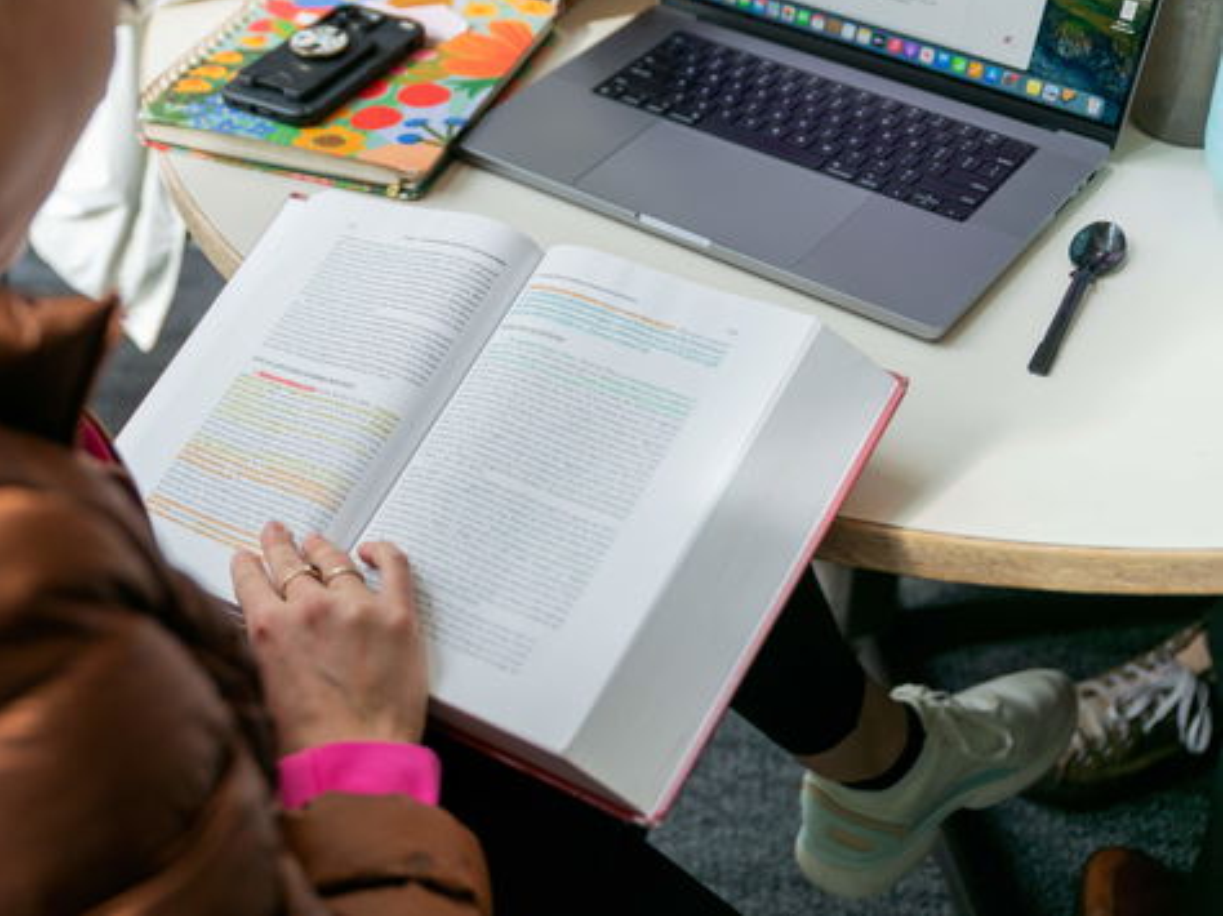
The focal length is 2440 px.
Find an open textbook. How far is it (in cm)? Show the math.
Location: (517, 465)
Opposite edges: (192, 341), (795, 574)
Span in pixels = √((795 - 192)² + (574 - 341)²) = 646 px
True span ≈ 36.3 cm
Depth = focal length · true span / span in pixels = 2440 · 36.3 / 646 = 137.1 cm
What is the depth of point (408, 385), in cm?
140.5
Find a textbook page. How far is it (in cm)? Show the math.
Location: (579, 481)
Opposite edges: (450, 708), (687, 285)
Span in pixels = √((687 - 450)² + (708 - 285)²) = 485 px
True span ≈ 27.0 cm
Depth = focal length · true span / span in pixels = 2440 · 27.0 / 485 = 135.8 cm
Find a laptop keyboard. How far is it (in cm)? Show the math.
Location: (819, 125)
Opposite edges: (623, 68), (1004, 176)
Span in pixels = √((1004 - 623)² + (176 - 68)²) = 396 px
True span ≈ 25.9 cm
Depth = focal length · true span / span in pixels = 2440 · 25.9 / 396 = 159.6 cm
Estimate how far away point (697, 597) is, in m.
1.31
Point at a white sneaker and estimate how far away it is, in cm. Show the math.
Location: (937, 783)
Opposite edges: (806, 873), (1072, 682)
Span in pixels = √((1072 - 806)² + (873 - 682)²) = 327 px
True span ≈ 23.8 cm
Depth = focal length · true span / span in pixels = 2440 · 23.8 / 327 = 177.6 cm
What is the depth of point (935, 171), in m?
1.54
